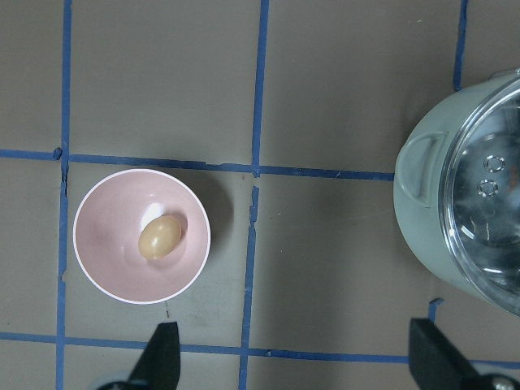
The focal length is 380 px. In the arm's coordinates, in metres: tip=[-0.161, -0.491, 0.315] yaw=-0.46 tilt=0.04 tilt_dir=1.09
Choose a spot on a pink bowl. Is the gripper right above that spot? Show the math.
Pink bowl: at (128, 198)
Where the gripper would land: (272, 224)
Error right in the picture: about -0.176 m
Error up in the picture: about 0.035 m
Picture right, in the arm's axes = (cos(yaw), sin(yaw)) = (cos(-0.46), sin(-0.46)) = (0.896, -0.444)
Picture up, in the arm's axes = (-sin(yaw), cos(yaw)) = (0.444, 0.896)
Move = error right * picture right + error up * picture up = -0.176 * (0.896, -0.444) + 0.035 * (0.444, 0.896) = (-0.142, 0.110) m
Goal = tip + move = (-0.161, -0.491) + (-0.142, 0.110) = (-0.303, -0.381) m
Distance to move = sqrt((-0.142)^2 + 0.110^2) = 0.180 m
Lined up (within 0.02 m)? 0.180 >= 0.02, so no
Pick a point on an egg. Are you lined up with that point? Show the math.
Egg: at (159, 237)
Where the gripper would land: (272, 224)
Error right in the picture: about -0.132 m
Error up in the picture: about -0.010 m
Picture right, in the arm's axes = (cos(yaw), sin(yaw)) = (cos(-0.46), sin(-0.46)) = (0.896, -0.444)
Picture up, in the arm's axes = (-sin(yaw), cos(yaw)) = (0.444, 0.896)
Move = error right * picture right + error up * picture up = -0.132 * (0.896, -0.444) + (-0.010) * (0.444, 0.896) = (-0.123, 0.050) m
Goal = tip + move = (-0.161, -0.491) + (-0.123, 0.050) = (-0.284, -0.441) m
Distance to move = sqrt((-0.123)^2 + 0.050^2) = 0.133 m
Lined up (within 0.02 m)? 0.133 >= 0.02, so no
